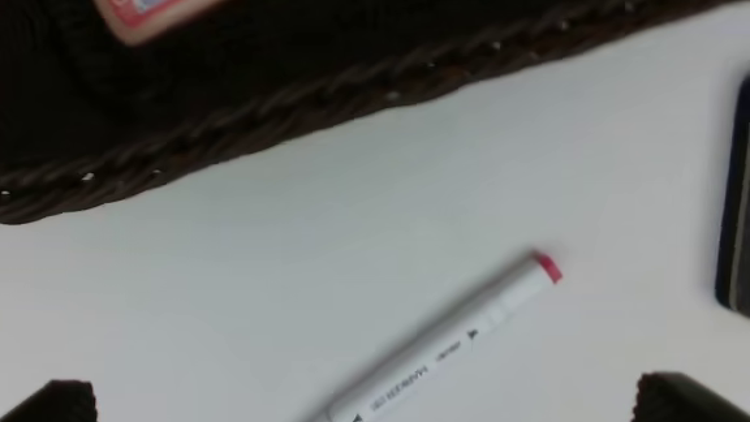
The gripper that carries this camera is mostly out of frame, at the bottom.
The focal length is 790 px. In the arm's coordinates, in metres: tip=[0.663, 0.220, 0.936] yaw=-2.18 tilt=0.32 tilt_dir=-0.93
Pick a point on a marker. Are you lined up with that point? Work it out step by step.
Marker: pixel (444, 343)
Spot straight below the gripper: (297, 237)
Error right in the image ≈ 0.059 m
Error up in the image ≈ -0.044 m
Image right, in the arm's axes = (cos(yaw), sin(yaw)) = (cos(-2.18), sin(-2.18)) = (-0.572, -0.820)
Image up, in the arm's axes = (-sin(yaw), cos(yaw)) = (0.820, -0.572)
Move = error right · image right + error up · image up = 0.059 · (-0.572, -0.820) + (-0.044) · (0.820, -0.572) = (-0.070, -0.023) m
Goal = tip + move = (0.663, 0.220) + (-0.070, -0.023) = (0.593, 0.197) m
Length of the move = √((-0.070)² + (-0.023)²) = 0.074 m
Lined up (within 0.02 m)? 0.074 ≥ 0.02, so no
